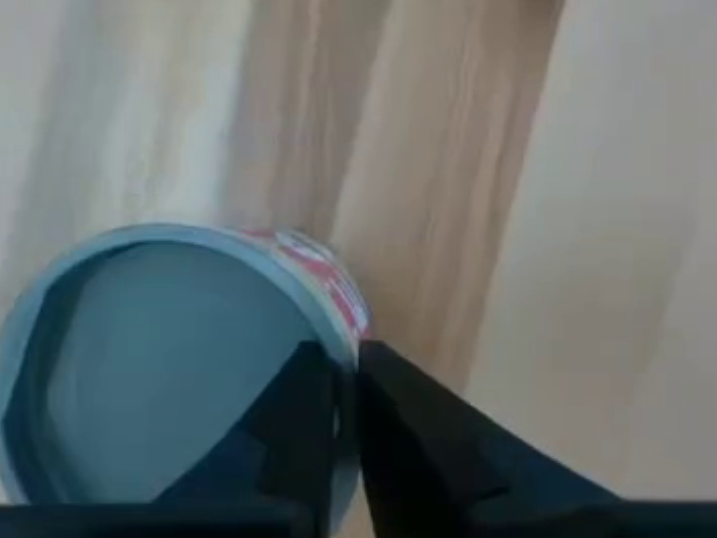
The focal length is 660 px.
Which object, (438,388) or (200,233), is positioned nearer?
(438,388)

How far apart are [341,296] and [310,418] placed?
0.232 ft

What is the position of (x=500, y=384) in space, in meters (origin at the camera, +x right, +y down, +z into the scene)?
(0.038, 0.032, 0.188)

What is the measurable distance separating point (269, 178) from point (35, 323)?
0.295 feet

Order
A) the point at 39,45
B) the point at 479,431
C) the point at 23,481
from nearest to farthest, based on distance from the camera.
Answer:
the point at 479,431 < the point at 23,481 < the point at 39,45

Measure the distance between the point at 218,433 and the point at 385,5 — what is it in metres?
0.13

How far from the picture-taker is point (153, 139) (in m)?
0.19

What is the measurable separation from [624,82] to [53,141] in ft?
0.54

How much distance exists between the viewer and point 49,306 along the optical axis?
0.368ft

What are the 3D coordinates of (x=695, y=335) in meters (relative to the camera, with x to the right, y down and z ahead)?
(0.089, 0.018, 0.188)

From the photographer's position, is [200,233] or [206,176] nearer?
[200,233]

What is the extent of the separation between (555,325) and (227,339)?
0.345 feet

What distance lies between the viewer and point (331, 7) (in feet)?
0.61

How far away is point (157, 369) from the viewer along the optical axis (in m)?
0.12

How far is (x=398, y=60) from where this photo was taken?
0.19 meters

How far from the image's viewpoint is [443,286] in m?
0.19

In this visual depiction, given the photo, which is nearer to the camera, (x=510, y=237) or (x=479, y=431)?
(x=479, y=431)

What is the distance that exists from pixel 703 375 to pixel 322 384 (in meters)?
0.14

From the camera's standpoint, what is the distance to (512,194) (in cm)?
18.8

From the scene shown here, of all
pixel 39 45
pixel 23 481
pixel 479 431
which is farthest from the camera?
pixel 39 45

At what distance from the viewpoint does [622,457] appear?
0.19 metres

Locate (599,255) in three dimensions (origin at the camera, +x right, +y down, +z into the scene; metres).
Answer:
(0.065, -0.004, 0.187)

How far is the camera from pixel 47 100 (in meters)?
0.19
